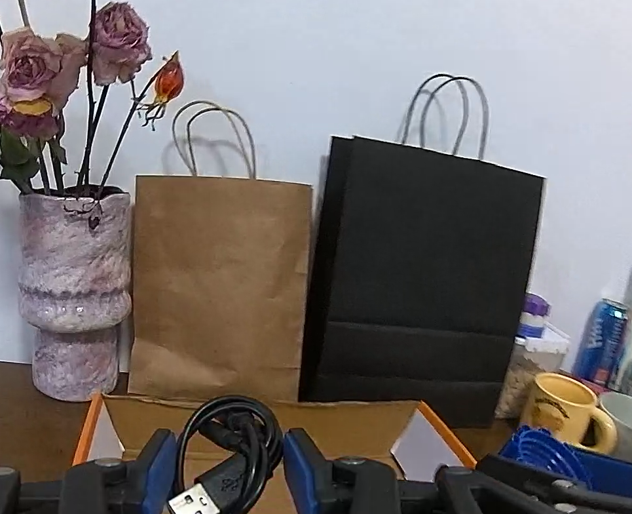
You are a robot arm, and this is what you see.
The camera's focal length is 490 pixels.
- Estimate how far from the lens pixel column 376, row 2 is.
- Around 57.3 centimeters.
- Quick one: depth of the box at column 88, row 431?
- Around 33.8 centimeters.
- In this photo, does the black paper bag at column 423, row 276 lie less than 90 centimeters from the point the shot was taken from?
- Yes.
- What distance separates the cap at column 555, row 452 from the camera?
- Around 17.7 centimeters.
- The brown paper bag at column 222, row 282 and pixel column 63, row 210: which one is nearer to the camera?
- Pixel column 63, row 210.
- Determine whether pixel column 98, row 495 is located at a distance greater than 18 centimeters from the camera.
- No.
